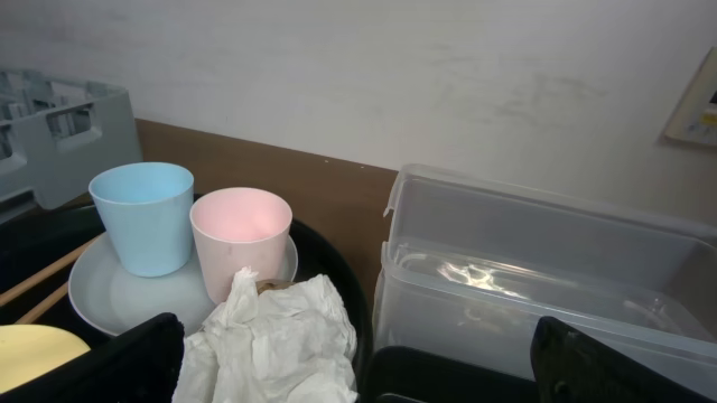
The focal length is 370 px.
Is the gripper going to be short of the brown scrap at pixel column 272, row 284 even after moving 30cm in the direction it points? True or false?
false
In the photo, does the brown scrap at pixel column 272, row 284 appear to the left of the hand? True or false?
true
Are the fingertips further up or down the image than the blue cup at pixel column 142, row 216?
down
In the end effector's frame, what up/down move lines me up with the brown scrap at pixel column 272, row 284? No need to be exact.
10cm down
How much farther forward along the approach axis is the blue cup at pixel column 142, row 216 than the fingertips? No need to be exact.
19cm
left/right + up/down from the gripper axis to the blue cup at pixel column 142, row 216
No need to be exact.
17cm left / 6cm down
